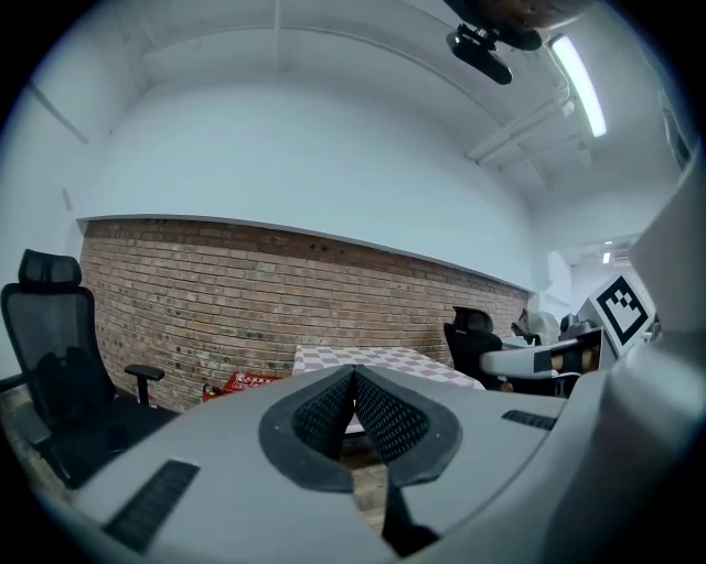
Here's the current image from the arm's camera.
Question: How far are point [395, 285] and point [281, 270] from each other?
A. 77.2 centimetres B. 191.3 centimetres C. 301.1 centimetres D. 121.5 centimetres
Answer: A

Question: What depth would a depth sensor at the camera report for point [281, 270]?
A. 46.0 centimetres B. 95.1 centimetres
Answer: B

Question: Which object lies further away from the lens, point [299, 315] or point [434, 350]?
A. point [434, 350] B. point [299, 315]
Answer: A

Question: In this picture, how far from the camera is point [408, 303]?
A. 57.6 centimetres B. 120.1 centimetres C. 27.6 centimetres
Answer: B

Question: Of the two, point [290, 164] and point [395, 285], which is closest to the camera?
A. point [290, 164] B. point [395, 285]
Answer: A

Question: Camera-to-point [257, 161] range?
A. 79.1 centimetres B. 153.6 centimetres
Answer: A

